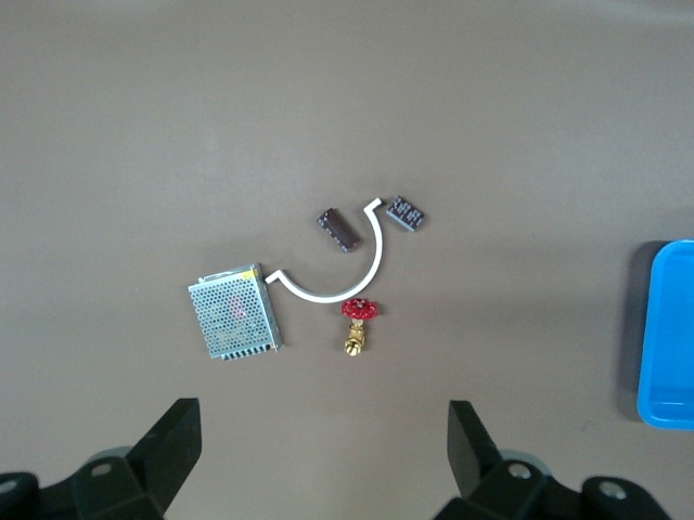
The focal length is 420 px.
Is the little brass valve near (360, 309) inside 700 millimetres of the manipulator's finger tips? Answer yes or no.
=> yes
